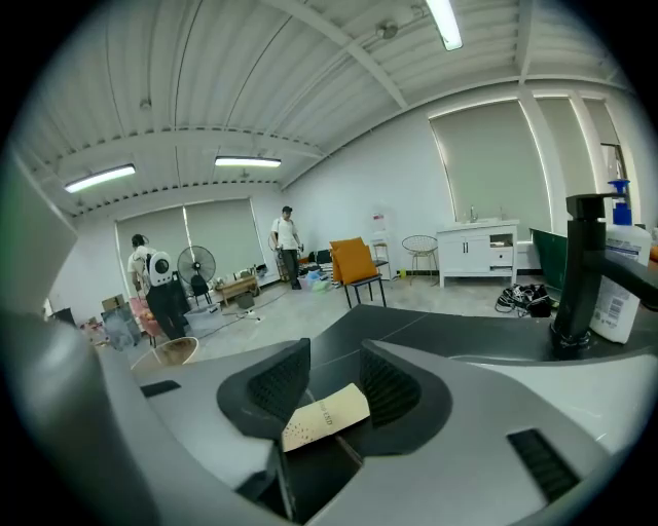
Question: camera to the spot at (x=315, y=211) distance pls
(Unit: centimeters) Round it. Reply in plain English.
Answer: The spot at (x=315, y=211) sits 388 centimeters from the camera.

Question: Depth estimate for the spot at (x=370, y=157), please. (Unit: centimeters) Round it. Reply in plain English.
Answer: The distance from the camera to the spot at (x=370, y=157) is 257 centimeters.

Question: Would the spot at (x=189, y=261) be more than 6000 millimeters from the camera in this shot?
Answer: no

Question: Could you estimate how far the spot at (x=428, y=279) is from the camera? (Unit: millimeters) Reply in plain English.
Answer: The camera sees the spot at (x=428, y=279) at a depth of 2226 millimeters.

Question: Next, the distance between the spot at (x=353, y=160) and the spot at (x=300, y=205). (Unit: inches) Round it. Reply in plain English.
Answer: The real-world distance between the spot at (x=353, y=160) and the spot at (x=300, y=205) is approximately 77 inches.

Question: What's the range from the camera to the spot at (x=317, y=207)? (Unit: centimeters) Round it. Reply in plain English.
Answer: Along the camera's viewing axis, the spot at (x=317, y=207) is 378 centimeters out.

